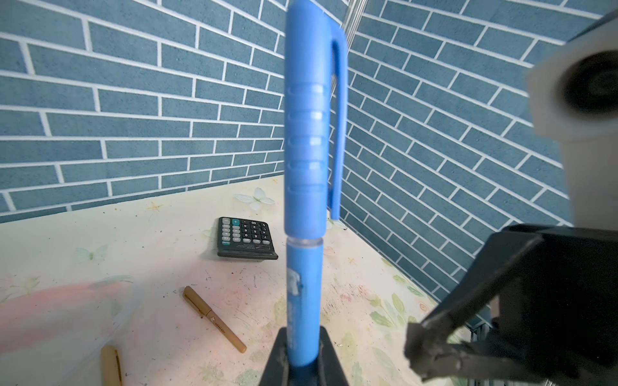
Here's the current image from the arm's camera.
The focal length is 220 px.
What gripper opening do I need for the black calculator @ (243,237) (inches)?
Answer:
4.6 inches
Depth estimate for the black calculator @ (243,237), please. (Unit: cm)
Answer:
47.5 centimetres
